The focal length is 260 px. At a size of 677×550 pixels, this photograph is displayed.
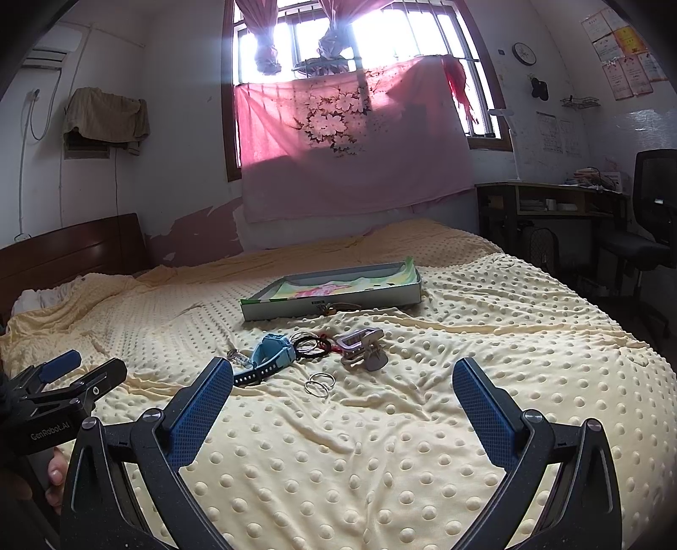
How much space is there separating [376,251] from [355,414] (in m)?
0.902

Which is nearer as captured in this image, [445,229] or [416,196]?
[445,229]

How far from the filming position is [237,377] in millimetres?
279

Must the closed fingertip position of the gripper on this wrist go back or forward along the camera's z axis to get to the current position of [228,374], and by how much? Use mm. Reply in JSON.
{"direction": "back", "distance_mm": 27}

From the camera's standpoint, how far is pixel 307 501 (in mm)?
136

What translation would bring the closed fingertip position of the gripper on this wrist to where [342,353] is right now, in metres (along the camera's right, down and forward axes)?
(0.001, 0.054, 0.210)

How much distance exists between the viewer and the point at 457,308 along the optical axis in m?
0.396

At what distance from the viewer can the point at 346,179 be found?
1337 millimetres

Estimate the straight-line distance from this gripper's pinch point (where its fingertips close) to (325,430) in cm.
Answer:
11.9

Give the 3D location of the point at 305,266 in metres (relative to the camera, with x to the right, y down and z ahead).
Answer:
(-0.154, -0.085, 1.146)

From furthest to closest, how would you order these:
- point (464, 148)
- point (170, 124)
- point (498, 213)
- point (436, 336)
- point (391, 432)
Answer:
point (170, 124)
point (464, 148)
point (498, 213)
point (436, 336)
point (391, 432)

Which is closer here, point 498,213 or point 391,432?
point 391,432

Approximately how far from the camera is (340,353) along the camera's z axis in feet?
1.117

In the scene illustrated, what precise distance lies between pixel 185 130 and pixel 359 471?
6.519 feet

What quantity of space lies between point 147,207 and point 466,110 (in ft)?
7.525

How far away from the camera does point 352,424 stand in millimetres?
213

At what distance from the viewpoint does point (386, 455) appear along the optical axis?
0.172 meters

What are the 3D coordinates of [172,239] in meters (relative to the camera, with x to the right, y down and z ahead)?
(-1.214, -0.330, 1.575)

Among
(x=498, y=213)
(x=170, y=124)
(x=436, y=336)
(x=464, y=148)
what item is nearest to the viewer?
(x=436, y=336)

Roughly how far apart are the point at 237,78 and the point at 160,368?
5.956 feet

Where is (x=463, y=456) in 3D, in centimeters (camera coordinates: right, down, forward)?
(9.5, 13.2, 15.3)

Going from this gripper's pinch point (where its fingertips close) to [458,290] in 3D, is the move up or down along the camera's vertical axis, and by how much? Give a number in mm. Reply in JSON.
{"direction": "up", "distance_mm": 27}

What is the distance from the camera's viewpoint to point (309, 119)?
1274 millimetres

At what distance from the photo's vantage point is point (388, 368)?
0.959 feet

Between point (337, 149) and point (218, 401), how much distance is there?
1452 millimetres

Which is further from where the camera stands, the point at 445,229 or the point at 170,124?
the point at 170,124

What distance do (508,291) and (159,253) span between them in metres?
2.088
